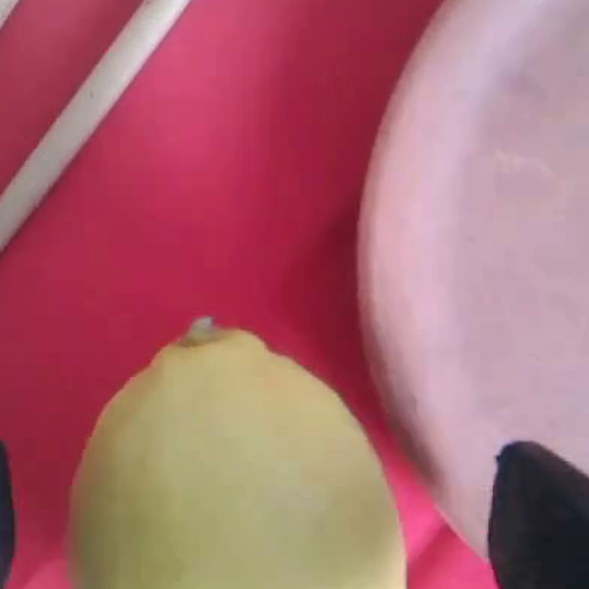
> Which is it in the photo: is the brown plate @ (568, 227) to the left or to the right of the lemon @ (238, 513)?
Right
> Up or down in the image: which way must the brown plate @ (568, 227) move to reach the lemon @ (238, 513)?
Down
